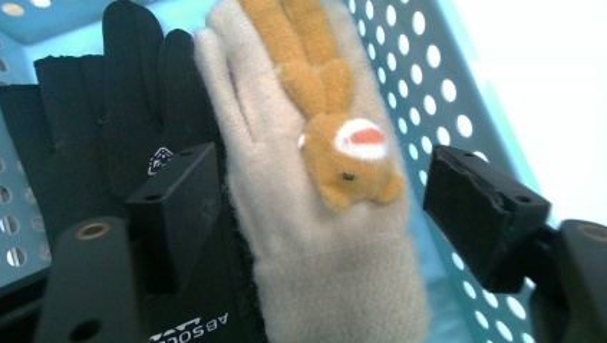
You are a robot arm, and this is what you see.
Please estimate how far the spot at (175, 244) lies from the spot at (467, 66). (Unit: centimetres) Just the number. 10.9
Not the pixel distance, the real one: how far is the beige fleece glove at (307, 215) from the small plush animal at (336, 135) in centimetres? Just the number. 3.5
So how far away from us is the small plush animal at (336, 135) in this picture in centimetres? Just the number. 12.4
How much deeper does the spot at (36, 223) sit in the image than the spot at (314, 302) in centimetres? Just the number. 2.2
